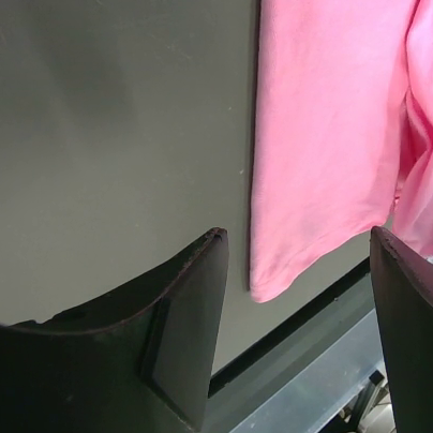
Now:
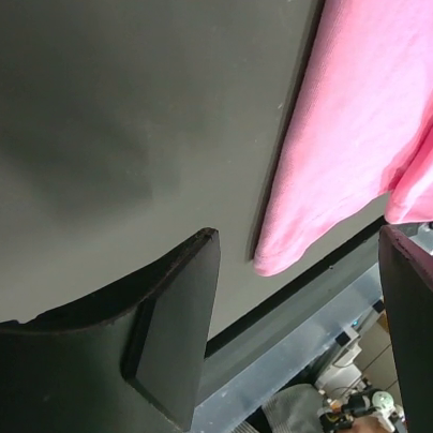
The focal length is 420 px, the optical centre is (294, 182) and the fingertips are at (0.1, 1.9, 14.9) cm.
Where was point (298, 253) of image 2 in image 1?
[286, 282]
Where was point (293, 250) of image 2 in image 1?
[280, 279]
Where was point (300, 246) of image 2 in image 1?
[286, 277]
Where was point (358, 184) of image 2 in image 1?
[333, 224]
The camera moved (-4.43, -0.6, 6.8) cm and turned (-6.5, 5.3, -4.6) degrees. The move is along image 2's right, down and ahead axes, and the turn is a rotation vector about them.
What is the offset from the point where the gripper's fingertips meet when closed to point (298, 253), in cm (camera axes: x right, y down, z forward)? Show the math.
Match in image 1: (286, 282)
Lens distortion: small
With the camera's turn undone = (286, 282) rotated by (6.5, -5.3, 4.6) degrees = (241, 231)
Shift in x = 241 - 298 = -57 px
Pixels from centre = 241 - 294 = -53 px
Depth = (focal length · move right - pixels from centre · move ahead) / shift = (420 · (-4.43) - (-53) · 6.8) / (-57) = (-1860.6 - (-360.4)) / (-57) = -1500.2 / (-57) = 26.3 cm
Right of the camera = (x - centre x) · depth / focal length = (298 - 294) · 26.3 / 420 = 0.3 cm
Down from the camera = (y - centre y) · depth / focal length = (253 - 182) · 26.3 / 420 = 4.4 cm
Offset = (right, down, depth) - fingertips = (0.3, 4.4, 26.3) - (0.1, 1.9, 14.9) = (0.2, 2.5, 11.4) cm
Between the fingers? no
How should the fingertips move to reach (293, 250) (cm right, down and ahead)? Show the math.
Match in image 1: (280, 279)
Lens distortion: small
With the camera's turn undone = (280, 279) rotated by (6.5, -5.3, 4.6) degrees = (236, 228)
Shift in x = 236 - 293 = -57 px
Pixels from centre = 236 - 294 = -58 px
Depth = (focal length · move right - pixels from centre · move ahead) / shift = (420 · (-4.43) - (-58) · 6.8) / (-57) = (-1860.6 - (-394.4)) / (-57) = -1466.2 / (-57) = 25.7 cm
Right of the camera = (x - centre x) · depth / focal length = (293 - 294) · 25.7 / 420 = -0.1 cm
Down from the camera = (y - centre y) · depth / focal length = (250 - 182) · 25.7 / 420 = 4.2 cm
Offset = (right, down, depth) - fingertips = (-0.1, 4.2, 25.7) - (0.1, 1.9, 14.9) = (-0.2, 2.3, 10.8) cm
Between the fingers? no
